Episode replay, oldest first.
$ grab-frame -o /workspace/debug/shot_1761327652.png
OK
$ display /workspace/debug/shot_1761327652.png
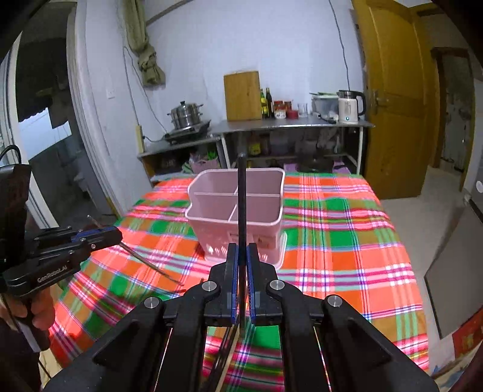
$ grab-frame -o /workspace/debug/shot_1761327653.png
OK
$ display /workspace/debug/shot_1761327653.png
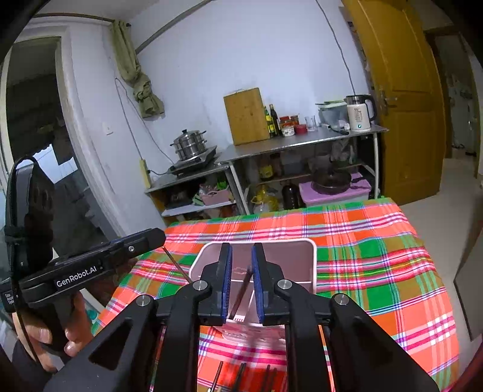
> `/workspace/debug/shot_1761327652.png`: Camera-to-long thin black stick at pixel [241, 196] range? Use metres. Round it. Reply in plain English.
The long thin black stick at pixel [241, 196] lies at roughly 0.10 meters from the camera.
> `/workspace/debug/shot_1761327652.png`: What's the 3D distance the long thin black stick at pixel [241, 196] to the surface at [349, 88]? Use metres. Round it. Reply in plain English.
The actual distance between the long thin black stick at pixel [241, 196] and the surface at [349, 88] is close to 1.79 meters.
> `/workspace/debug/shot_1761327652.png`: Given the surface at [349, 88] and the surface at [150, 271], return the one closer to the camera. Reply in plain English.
Looking at the surface at [349, 88] and the surface at [150, 271], what sits nearer the lens is the surface at [150, 271].
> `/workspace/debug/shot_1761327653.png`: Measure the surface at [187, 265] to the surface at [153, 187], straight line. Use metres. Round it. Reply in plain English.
The straight-line distance between the surface at [187, 265] and the surface at [153, 187] is 1.13 meters.
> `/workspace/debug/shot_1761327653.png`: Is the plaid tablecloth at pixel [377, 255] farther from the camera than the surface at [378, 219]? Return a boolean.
False
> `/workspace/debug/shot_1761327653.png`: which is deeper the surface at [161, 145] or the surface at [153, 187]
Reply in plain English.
Checking the surface at [161, 145] against the surface at [153, 187], the farther from the camera turns out to be the surface at [161, 145].
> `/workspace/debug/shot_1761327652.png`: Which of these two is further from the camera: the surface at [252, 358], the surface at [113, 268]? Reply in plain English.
Of the surface at [252, 358] and the surface at [113, 268], the more remote from the camera is the surface at [113, 268].
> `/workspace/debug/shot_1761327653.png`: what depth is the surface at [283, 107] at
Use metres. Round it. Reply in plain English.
The camera depth at the surface at [283, 107] is 1.35 meters.
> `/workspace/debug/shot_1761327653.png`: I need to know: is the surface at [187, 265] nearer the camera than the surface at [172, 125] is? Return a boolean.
True
